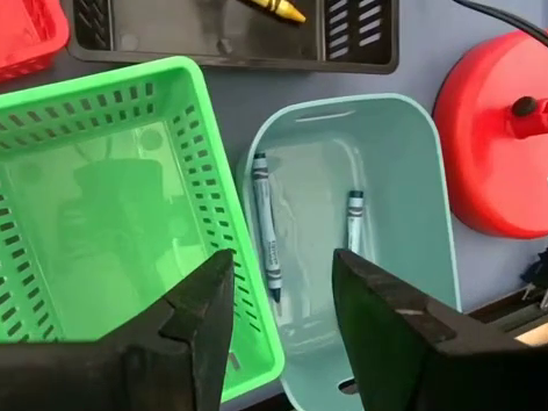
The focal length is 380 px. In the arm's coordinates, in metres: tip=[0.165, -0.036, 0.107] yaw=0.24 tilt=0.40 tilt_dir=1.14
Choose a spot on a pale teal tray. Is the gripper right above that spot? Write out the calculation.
Pale teal tray: pixel (388, 232)
Where the gripper would land: (233, 239)
Gap right in the image ~ 0.107 m
Gap up in the image ~ -0.004 m
Image right, in the arm's axes = (cos(yaw), sin(yaw)) = (cos(0.24), sin(0.24)) = (0.971, 0.238)
Image up, in the arm's axes = (-sin(yaw), cos(yaw)) = (-0.238, 0.971)
Move = gap right * image right + gap up * image up = 0.107 * (0.971, 0.238) + (-0.004) * (-0.238, 0.971) = (0.105, 0.022) m
Goal = tip + move = (0.165, -0.036) + (0.105, 0.022) = (0.270, -0.014) m
Distance to move = sqrt(0.105**2 + 0.022**2) = 0.107 m
Lined up (within 0.02 m)? 0.107 >= 0.02, so no
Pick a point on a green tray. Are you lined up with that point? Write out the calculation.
Green tray: pixel (52, 199)
Where the gripper would land: (233, 239)
Gap right in the image ~ -0.086 m
Gap up in the image ~ 0.018 m
Image right, in the arm's axes = (cos(yaw), sin(yaw)) = (cos(0.24), sin(0.24)) = (0.971, 0.238)
Image up, in the arm's axes = (-sin(yaw), cos(yaw)) = (-0.238, 0.971)
Move = gap right * image right + gap up * image up = -0.086 * (0.971, 0.238) + 0.018 * (-0.238, 0.971) = (-0.088, -0.003) m
Goal = tip + move = (0.165, -0.036) + (-0.088, -0.003) = (0.077, -0.039) m
Distance to move = sqrt((-0.088)**2 + (-0.003)**2) = 0.088 m
Lined up (within 0.02 m)? 0.088 >= 0.02, so no
